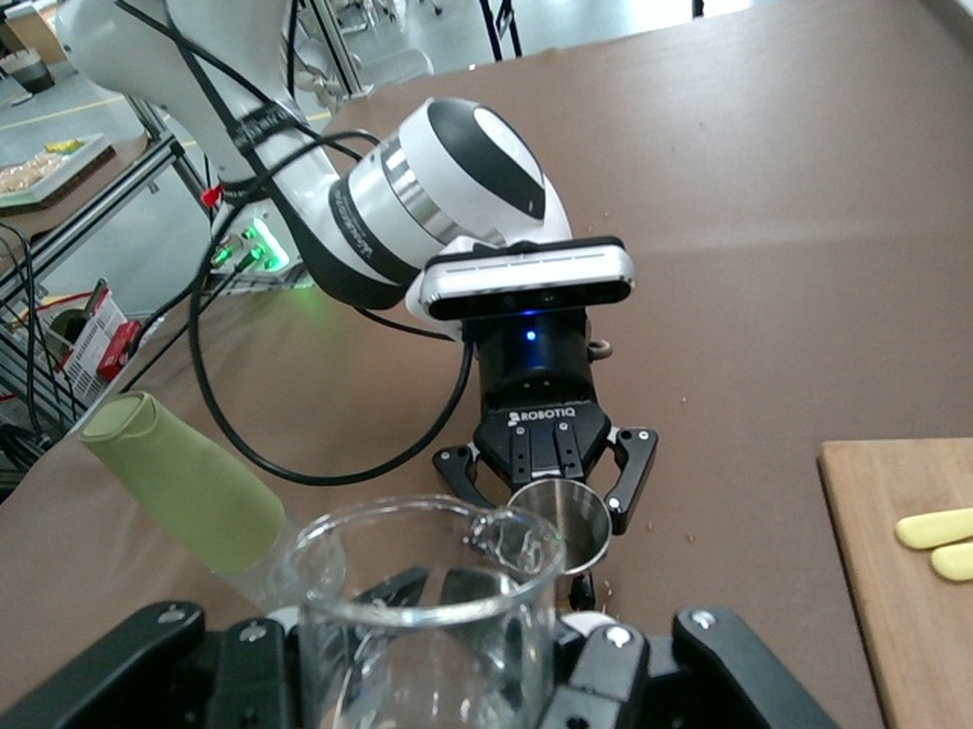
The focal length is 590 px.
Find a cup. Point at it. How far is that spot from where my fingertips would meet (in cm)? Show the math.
Where the fingertips would meet: at (451, 580), depth ≈ 16.4 cm
Cup: at (427, 629), depth ≈ 10.4 cm
Forward = object depth - fingertip depth = 10.4 - 16.4 = -6.0 cm
Right of the fingertips ≈ 0.0 cm
Down from the fingertips ≈ -1.3 cm
Distance = √(forward² + right² + down²) = √((-6.0)² + 0.0² + (-1.3)²) = 6.1 cm
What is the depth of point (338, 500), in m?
0.573
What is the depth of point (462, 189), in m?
0.330
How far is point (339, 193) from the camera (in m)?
0.375
